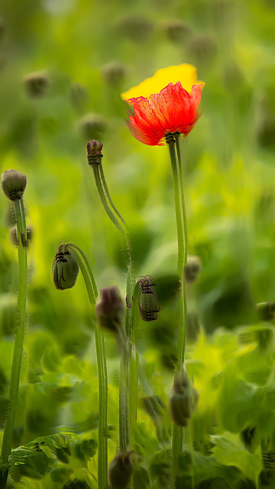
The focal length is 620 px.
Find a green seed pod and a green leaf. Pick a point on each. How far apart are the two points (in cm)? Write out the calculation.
Green seed pod: at (182, 399), depth ≈ 33.2 cm
Green leaf: at (236, 455), depth ≈ 34.7 cm
Difference in the image plane ≈ 4.7 cm
Depth difference = 34.7 - 33.2 = 1.5 cm
Distance = sqrt(difference in the image plane^2 + depth difference^2) = sqrt(4.7^2 + 1.5^2) = 4.9 cm
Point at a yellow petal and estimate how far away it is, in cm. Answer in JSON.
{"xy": [164, 80], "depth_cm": 34.9}
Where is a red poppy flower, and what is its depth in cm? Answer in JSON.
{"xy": [165, 105], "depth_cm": 32.4}
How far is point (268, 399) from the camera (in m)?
0.367
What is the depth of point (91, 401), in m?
0.387
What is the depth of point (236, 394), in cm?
37.7
